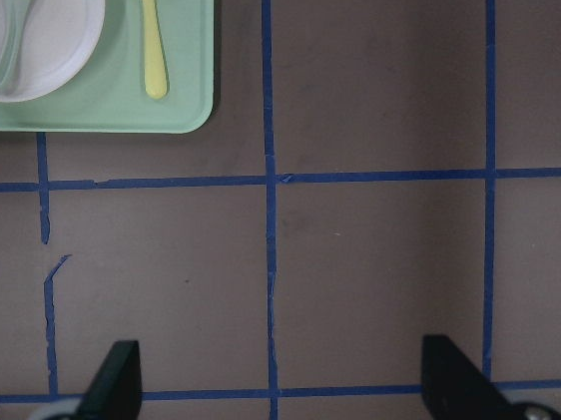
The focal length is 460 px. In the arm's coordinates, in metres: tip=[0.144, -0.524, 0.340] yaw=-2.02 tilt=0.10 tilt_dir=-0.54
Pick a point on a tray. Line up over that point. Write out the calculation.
Tray: pixel (105, 100)
Where the gripper would land: (255, 234)
Error right in the image ≈ -0.155 m
Error up in the image ≈ 0.147 m
Image right, in the arm's axes = (cos(yaw), sin(yaw)) = (cos(-2.02), sin(-2.02)) = (-0.434, -0.901)
Image up, in the arm's axes = (-sin(yaw), cos(yaw)) = (0.901, -0.434)
Move = error right × image right + error up × image up = -0.155 × (-0.434, -0.901) + 0.147 × (0.901, -0.434) = (0.200, 0.076) m
Target = tip + move = (0.144, -0.524) + (0.200, 0.076) = (0.344, -0.448) m
Distance to move = √(0.200² + 0.076²) = 0.214 m
Lined up before the move (within 0.02 m)? 0.214 ≥ 0.02, so no
